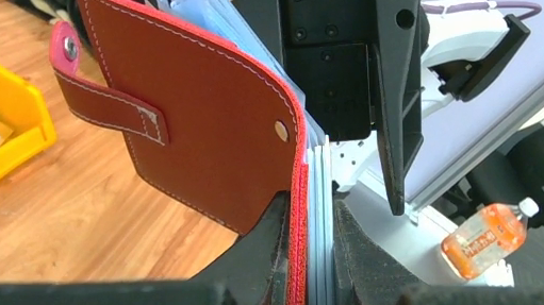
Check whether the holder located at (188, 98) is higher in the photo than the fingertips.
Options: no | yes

yes

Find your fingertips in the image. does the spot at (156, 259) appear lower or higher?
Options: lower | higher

lower

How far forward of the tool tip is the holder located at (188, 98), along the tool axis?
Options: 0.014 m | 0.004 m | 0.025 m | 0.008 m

0.025 m

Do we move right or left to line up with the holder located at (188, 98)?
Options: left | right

left

